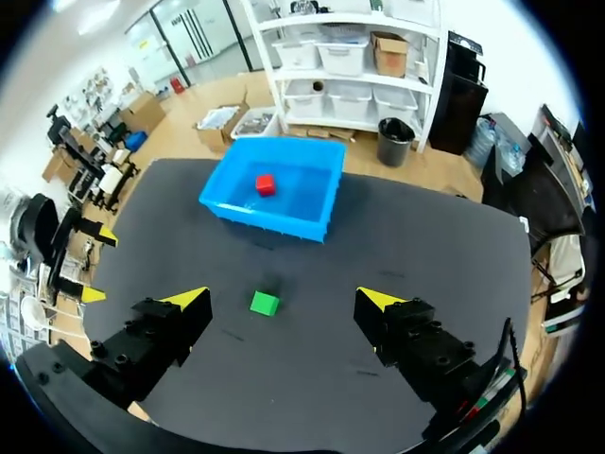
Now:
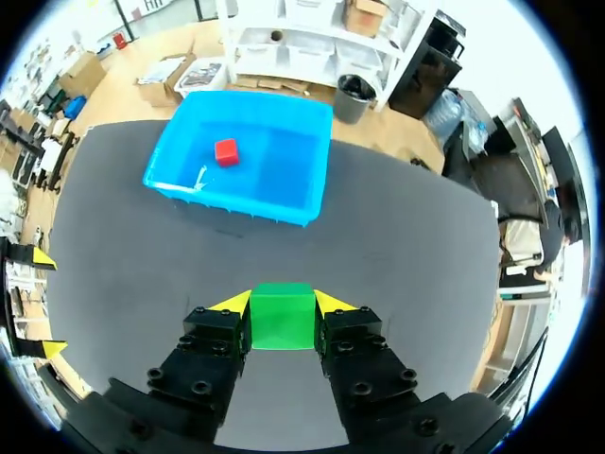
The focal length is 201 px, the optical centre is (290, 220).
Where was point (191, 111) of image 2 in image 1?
[239, 152]
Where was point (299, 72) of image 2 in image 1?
[343, 120]
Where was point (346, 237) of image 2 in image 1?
[360, 254]
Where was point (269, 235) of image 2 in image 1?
[294, 249]
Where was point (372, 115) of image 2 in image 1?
[415, 157]
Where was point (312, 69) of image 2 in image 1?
[355, 116]
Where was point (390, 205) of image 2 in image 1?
[405, 226]
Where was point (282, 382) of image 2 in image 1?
[285, 385]
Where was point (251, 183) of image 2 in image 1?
[283, 207]
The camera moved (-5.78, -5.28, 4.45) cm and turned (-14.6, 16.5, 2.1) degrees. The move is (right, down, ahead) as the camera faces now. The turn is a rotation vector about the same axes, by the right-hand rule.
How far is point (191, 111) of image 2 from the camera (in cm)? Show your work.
Match in image 1: (239, 152)
Lens distortion: too large to triangulate
Depth ≈ 25.8 cm
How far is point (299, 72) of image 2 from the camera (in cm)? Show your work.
Match in image 1: (343, 120)
Lens distortion: too large to triangulate
Depth ≈ 107.5 cm
